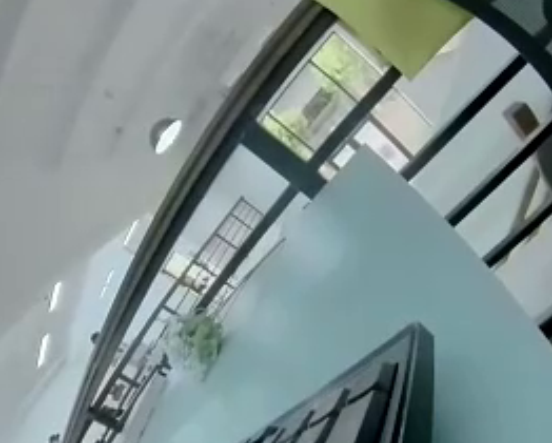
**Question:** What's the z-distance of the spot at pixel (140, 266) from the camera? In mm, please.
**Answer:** 882

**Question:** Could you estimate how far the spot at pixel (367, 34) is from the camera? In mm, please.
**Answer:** 636

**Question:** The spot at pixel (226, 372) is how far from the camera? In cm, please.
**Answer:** 38.3

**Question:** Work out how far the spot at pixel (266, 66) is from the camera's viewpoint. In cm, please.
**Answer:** 68.8

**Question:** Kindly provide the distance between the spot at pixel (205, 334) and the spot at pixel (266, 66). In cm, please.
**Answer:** 55.5

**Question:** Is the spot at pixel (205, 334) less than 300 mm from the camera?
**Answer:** no

